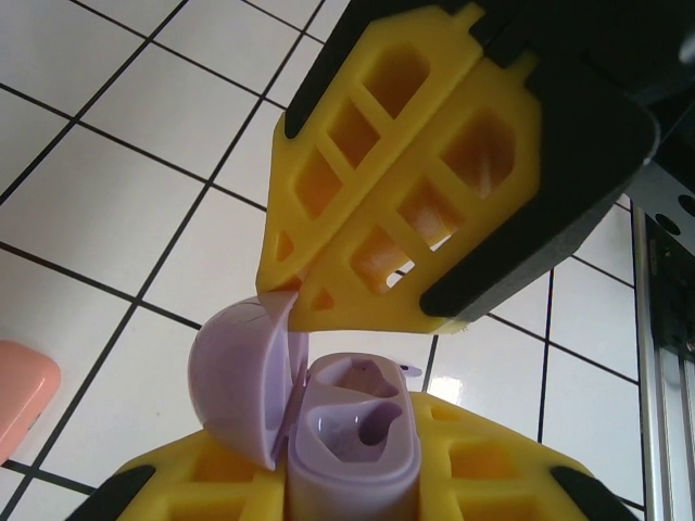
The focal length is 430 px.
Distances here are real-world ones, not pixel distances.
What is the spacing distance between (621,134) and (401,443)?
5.2cm

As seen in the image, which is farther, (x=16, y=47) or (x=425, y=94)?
(x=16, y=47)

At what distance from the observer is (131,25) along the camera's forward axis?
0.345 m

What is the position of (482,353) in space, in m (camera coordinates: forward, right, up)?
(0.334, 0.107, -0.070)

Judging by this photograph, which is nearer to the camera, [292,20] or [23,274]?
[23,274]

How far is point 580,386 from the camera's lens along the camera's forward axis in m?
0.352

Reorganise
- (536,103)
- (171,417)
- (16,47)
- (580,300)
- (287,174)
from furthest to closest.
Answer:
(580,300) → (16,47) → (171,417) → (287,174) → (536,103)

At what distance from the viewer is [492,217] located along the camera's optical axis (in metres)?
0.063

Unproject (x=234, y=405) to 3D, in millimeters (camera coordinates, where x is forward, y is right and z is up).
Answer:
(62, -16, -21)

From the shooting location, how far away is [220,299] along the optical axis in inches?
11.12

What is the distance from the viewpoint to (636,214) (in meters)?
0.466

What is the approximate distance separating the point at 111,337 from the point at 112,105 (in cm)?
17.2

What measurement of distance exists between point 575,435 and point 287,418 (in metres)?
0.339

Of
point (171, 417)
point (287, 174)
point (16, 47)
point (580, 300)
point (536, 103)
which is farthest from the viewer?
point (580, 300)

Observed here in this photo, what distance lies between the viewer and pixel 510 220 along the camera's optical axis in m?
0.061

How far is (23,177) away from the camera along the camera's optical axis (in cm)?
27.0

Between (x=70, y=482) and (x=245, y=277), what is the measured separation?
0.147 metres

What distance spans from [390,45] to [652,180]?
0.063m

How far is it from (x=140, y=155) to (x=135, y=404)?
6.69 inches

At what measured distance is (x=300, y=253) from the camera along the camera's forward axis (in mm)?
84

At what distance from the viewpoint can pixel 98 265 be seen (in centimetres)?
26.5

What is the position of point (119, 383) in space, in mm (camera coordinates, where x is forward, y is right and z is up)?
(243, -129, -69)

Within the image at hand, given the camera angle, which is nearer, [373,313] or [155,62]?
[373,313]
